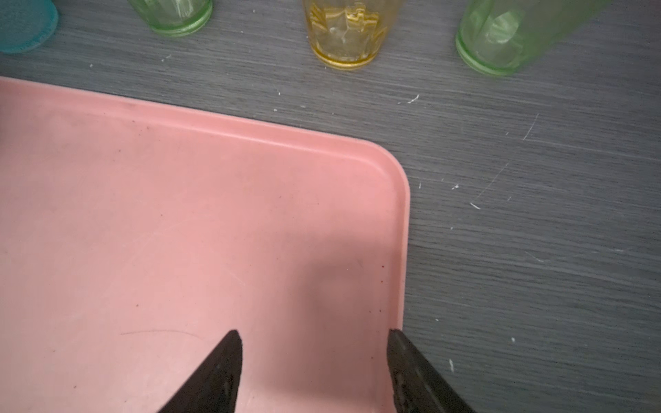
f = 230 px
Horizontal move in the image needed to bring the short green faceted tumbler at (x=508, y=30) to the salmon-pink tray at (x=187, y=224): left.
Looking at the image, the salmon-pink tray at (x=187, y=224) is positioned relative to the short green faceted tumbler at (x=508, y=30) in this vertical direction: down.
